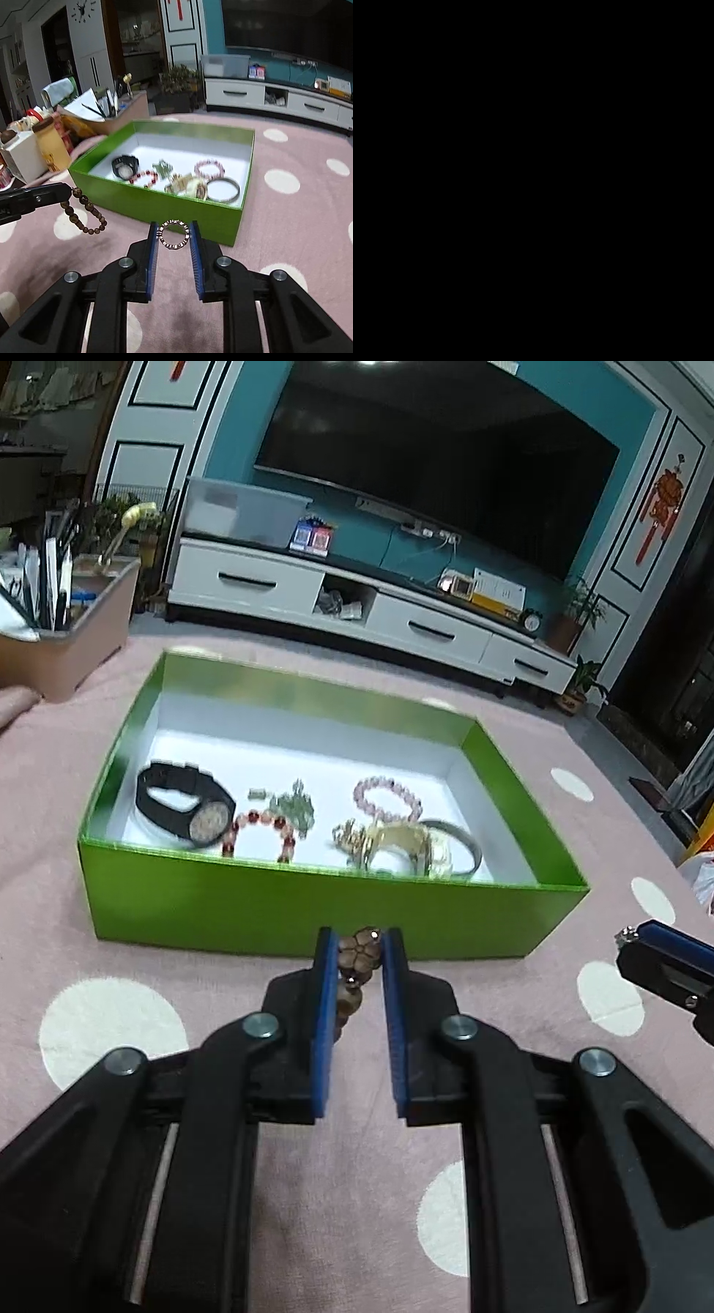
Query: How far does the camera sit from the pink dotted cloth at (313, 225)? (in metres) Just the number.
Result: 0.216
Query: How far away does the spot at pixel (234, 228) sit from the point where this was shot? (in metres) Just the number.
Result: 0.192
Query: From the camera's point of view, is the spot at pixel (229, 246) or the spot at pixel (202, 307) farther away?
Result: spot at pixel (229, 246)
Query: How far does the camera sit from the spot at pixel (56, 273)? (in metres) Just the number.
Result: 0.195
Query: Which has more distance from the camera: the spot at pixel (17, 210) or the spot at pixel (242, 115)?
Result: spot at pixel (242, 115)
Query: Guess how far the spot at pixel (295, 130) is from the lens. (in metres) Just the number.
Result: 0.466
